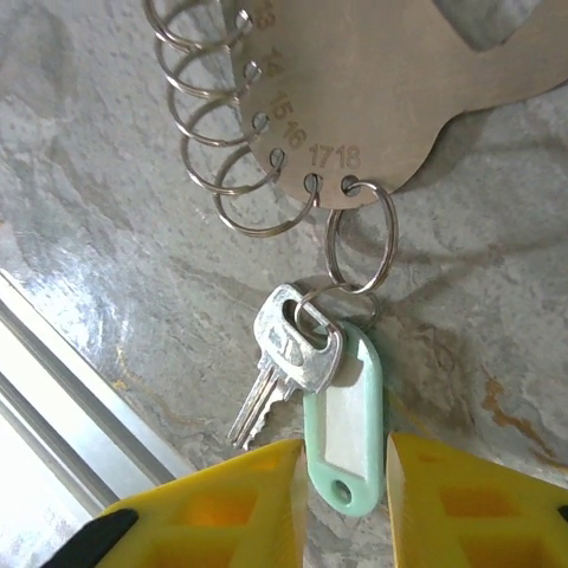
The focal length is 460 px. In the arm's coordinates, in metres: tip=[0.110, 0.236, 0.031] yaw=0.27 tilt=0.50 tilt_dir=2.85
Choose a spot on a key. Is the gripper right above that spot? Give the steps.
Key: at (291, 363)
Going straight down, the gripper lands at: (372, 428)
Gap right in the picture: about -0.021 m
Gap up in the picture: about 0.013 m
Picture right, in the arm's axes = (cos(yaw), sin(yaw)) = (cos(0.27), sin(0.27)) = (0.964, 0.267)
Picture up, in the arm's axes = (-sin(yaw), cos(yaw)) = (-0.267, 0.964)
Move = gap right * picture right + gap up * picture up = -0.021 * (0.964, 0.267) + 0.013 * (-0.267, 0.964) = (-0.024, 0.007) m
Target = tip + move = (0.110, 0.236) + (-0.024, 0.007) = (0.086, 0.243) m
Distance to move = sqrt((-0.024)^2 + 0.007^2) = 0.025 m
Lined up (within 0.02 m)? 0.025 >= 0.02, so no
